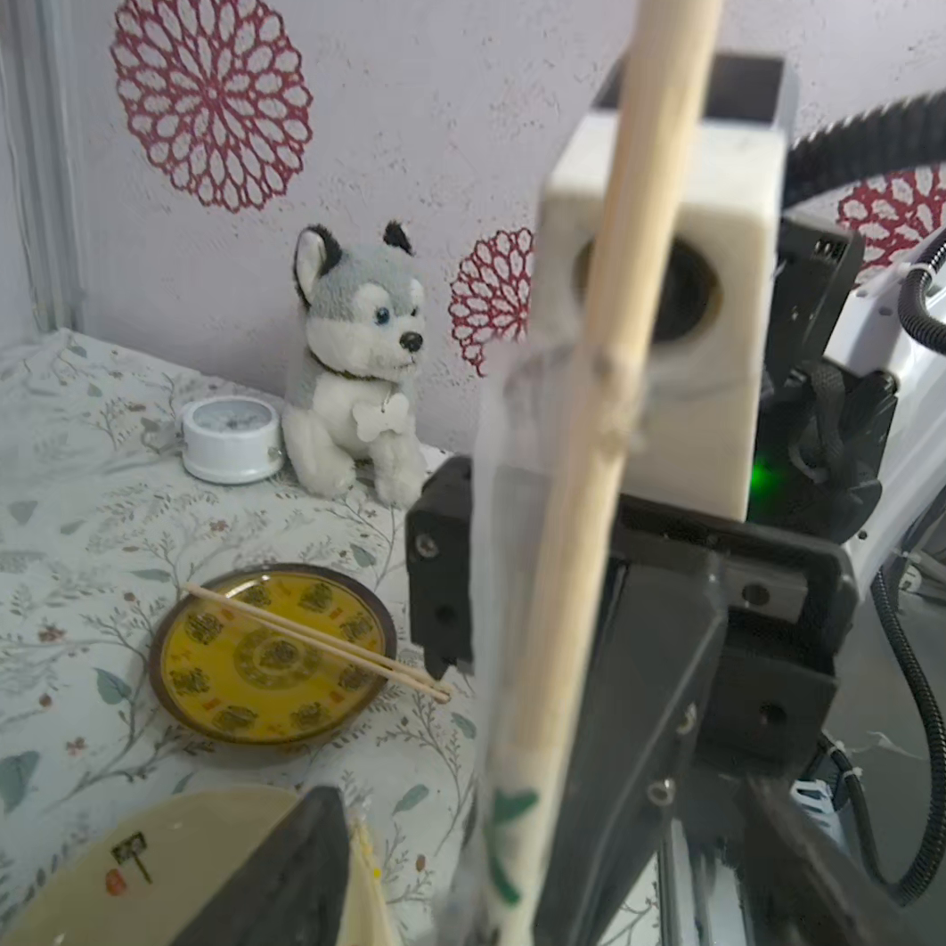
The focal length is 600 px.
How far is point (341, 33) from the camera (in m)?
0.574
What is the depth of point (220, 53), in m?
0.594
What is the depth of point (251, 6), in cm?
57.4
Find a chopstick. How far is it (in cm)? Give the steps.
Location: (338, 648)
Edge pixels: (188, 582), (450, 695)
Apparent span = √((450 - 188)² + (695 - 582)²) = 285 px
Real span ≈ 20.0 cm
Distance from the camera = focal length · real span / apparent span = 600 · 20.0 / 285 = 42.1 cm
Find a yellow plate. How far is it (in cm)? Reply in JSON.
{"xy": [248, 685], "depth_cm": 39.2}
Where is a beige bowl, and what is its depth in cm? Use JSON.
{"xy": [100, 922], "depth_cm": 26.8}
